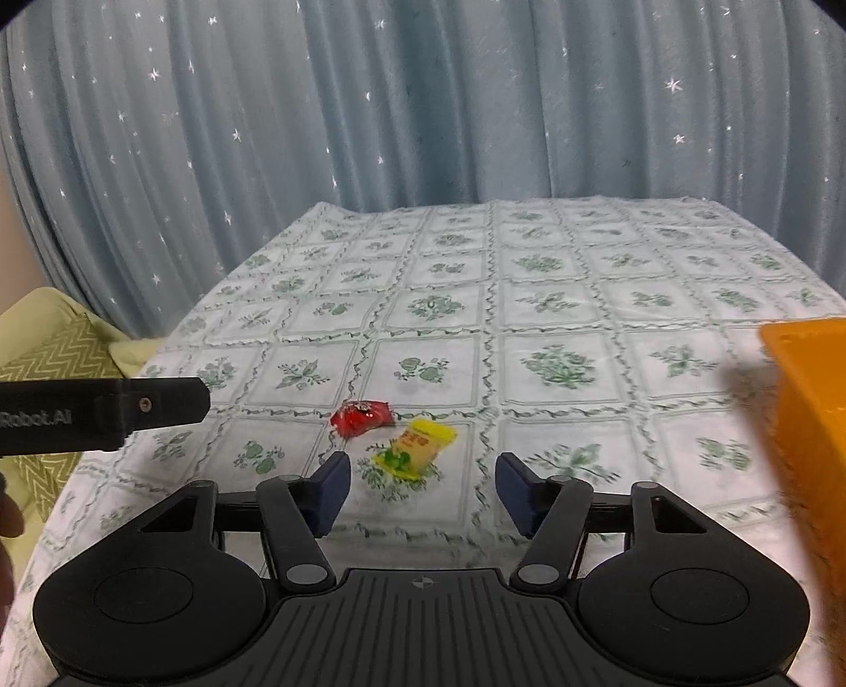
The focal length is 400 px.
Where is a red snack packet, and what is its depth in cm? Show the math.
Pixel: (353, 418)
Opposite edges: (332, 425), (388, 406)
Size in the image = sqrt((388 - 332)**2 + (425 - 406)**2) = 59 px
Physical size ~ 3.9 cm
Depth = focal length * physical size / size in the image = 400 * 3.9 / 59 = 26.4 cm
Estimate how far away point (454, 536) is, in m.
0.186
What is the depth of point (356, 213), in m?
0.676
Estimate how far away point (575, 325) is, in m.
0.301
